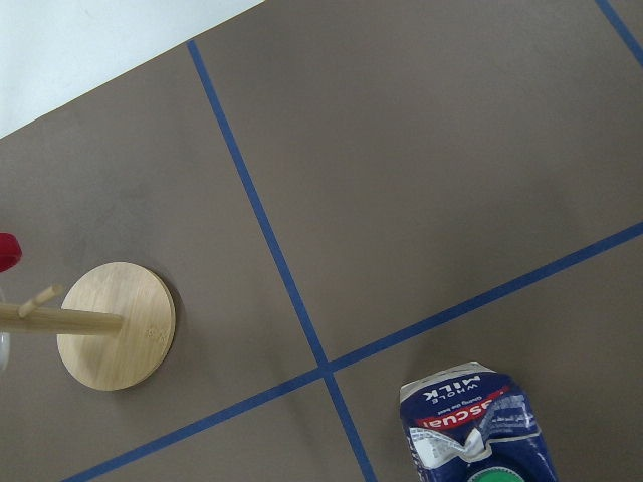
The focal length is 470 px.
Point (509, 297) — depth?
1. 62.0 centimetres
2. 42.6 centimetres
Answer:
2
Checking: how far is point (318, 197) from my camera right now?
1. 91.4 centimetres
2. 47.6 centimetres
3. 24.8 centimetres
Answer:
2
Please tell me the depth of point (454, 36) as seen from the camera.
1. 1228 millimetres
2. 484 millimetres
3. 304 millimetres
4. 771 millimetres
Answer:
2
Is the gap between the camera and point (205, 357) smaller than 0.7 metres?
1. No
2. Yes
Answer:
2
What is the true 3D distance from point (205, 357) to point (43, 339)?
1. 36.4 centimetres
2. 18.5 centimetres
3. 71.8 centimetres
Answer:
2
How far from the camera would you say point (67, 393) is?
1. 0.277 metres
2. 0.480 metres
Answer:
2
